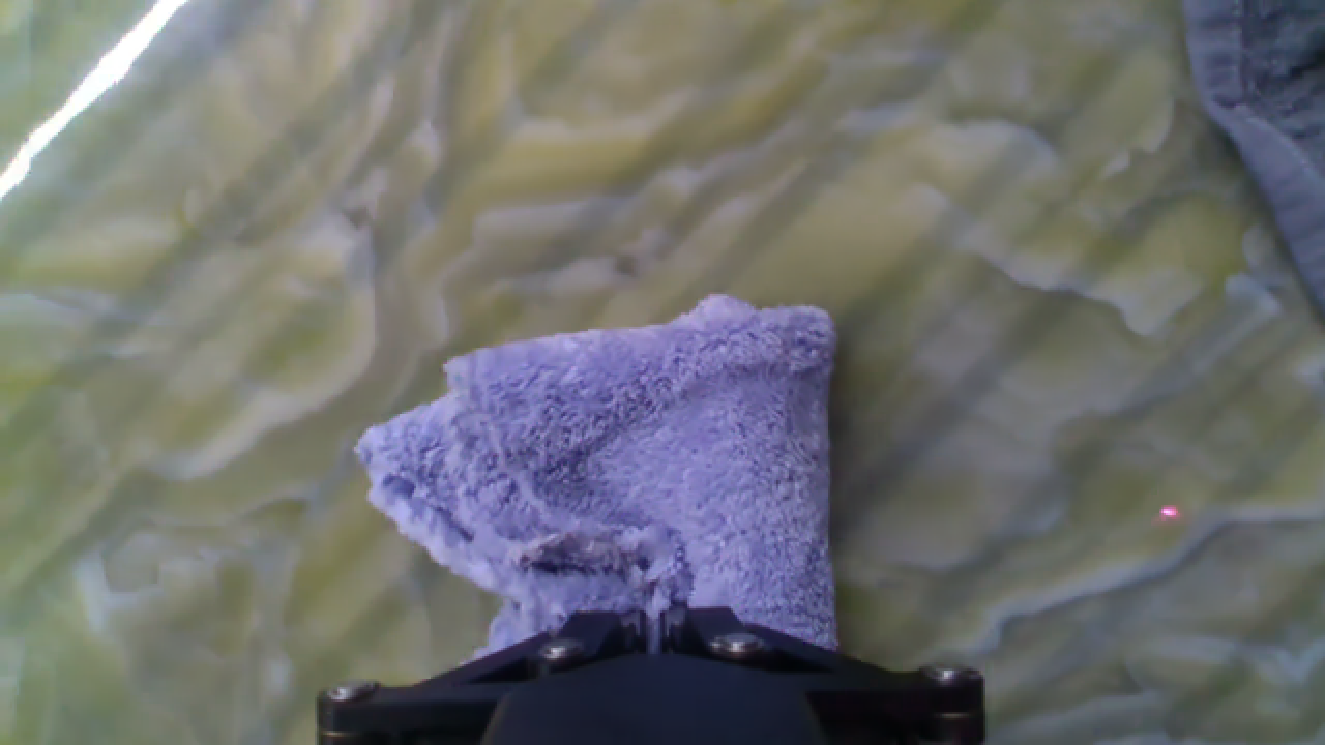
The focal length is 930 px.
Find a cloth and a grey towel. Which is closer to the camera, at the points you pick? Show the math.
Cloth: pixel (1253, 38), depth: about 27.4 cm
Grey towel: pixel (605, 479), depth: about 23.0 cm
Compare the depths: 23.0 < 27.4
Answer: grey towel
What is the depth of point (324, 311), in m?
0.285
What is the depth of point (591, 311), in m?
0.286
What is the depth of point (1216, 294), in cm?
28.6
